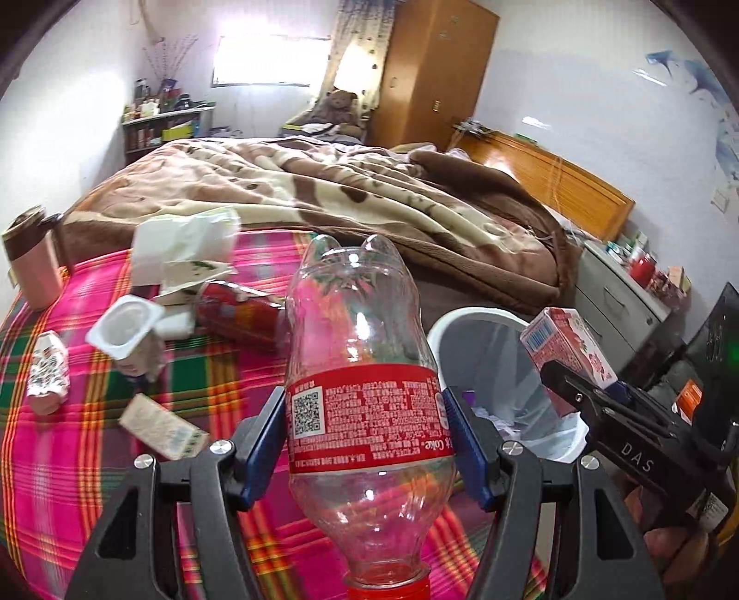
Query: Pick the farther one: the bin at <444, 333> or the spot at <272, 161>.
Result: The spot at <272, 161>
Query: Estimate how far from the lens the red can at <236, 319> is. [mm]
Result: Approximately 226 millimeters
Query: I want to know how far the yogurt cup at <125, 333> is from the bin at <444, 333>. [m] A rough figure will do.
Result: Approximately 0.32 meters
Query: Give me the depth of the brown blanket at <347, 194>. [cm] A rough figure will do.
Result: Approximately 70 centimeters
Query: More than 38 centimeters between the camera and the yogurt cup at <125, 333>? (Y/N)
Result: N
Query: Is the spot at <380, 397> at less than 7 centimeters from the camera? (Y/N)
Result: N
